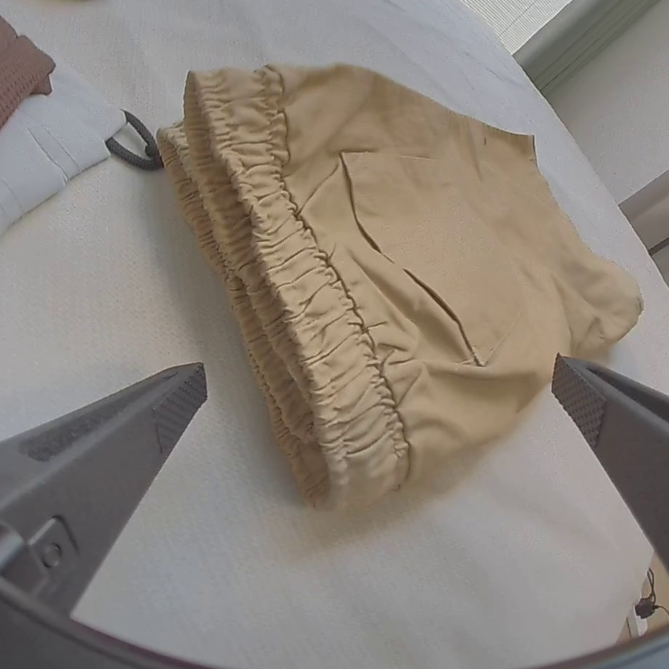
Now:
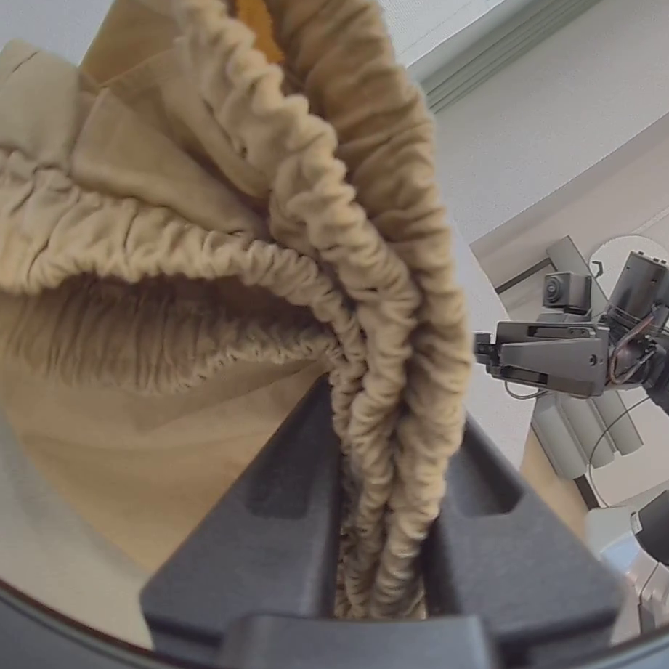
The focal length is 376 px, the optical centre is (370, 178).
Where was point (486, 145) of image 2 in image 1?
[618, 112]
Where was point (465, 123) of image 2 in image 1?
[595, 92]
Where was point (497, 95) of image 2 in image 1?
[623, 60]
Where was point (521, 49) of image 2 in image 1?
[641, 9]
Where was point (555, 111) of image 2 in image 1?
out of view
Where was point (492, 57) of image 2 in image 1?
[613, 22]
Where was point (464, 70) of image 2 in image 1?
[587, 38]
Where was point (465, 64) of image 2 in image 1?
[588, 32]
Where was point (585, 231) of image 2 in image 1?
out of view
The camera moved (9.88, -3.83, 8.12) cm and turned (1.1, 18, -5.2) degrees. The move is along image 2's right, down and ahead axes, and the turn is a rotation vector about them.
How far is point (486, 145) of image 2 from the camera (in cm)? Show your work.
Same point in image 1: (618, 112)
Lens distortion: too large to triangulate
Depth by eye ≈ 204.8 cm
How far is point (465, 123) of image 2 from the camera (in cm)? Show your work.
Same point in image 1: (595, 92)
Lens distortion: too large to triangulate
Depth by eye ≈ 211.6 cm
